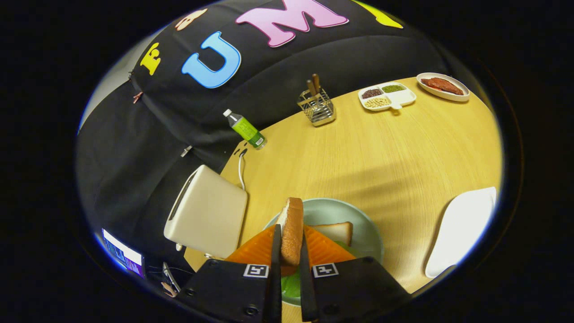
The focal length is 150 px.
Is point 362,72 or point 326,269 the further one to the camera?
point 362,72

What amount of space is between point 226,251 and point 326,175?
0.880 feet

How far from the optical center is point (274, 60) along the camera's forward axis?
40.2 centimetres

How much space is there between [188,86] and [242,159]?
586 mm

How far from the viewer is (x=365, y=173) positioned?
22.4 cm

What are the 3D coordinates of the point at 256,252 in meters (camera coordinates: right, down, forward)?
(-0.025, 0.070, 0.088)

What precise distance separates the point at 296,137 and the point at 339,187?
0.868 ft

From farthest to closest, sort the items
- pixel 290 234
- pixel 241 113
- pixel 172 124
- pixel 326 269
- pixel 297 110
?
1. pixel 172 124
2. pixel 241 113
3. pixel 297 110
4. pixel 290 234
5. pixel 326 269

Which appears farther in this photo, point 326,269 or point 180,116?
point 180,116

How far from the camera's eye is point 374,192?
0.626 ft

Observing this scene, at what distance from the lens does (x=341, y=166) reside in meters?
0.269

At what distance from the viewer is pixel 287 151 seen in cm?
42.0

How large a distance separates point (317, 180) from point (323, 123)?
213mm

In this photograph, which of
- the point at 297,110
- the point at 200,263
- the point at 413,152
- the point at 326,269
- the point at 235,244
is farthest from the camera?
the point at 297,110

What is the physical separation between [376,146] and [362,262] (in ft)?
0.812

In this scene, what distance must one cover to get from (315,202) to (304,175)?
115mm

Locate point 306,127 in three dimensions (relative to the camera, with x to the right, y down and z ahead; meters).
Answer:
(0.051, -0.150, 0.458)

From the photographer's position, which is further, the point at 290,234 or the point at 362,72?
the point at 362,72

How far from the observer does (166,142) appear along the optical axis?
71.5 centimetres

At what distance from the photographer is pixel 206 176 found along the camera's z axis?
27.6 cm

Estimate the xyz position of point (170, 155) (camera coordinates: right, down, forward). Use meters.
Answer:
(-0.795, -0.088, 0.721)

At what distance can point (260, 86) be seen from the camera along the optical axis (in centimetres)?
51.3

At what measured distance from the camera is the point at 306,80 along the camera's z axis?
0.458m
